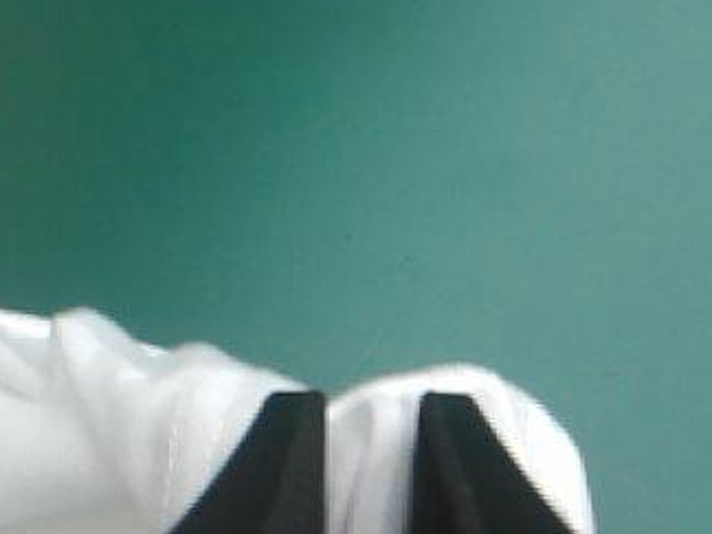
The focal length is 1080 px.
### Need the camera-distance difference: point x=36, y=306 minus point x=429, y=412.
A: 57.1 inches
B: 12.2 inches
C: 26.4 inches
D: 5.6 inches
D

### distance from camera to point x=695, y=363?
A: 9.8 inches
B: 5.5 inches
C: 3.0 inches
A

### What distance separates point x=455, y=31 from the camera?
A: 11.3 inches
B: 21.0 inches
A

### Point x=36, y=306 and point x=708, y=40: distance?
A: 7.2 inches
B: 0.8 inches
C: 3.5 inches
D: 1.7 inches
A

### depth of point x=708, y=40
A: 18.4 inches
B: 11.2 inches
B

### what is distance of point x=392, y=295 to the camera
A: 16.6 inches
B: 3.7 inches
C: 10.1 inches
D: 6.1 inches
C

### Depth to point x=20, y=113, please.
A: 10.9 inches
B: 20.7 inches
A

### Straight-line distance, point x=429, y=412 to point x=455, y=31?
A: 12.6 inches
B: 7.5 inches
B

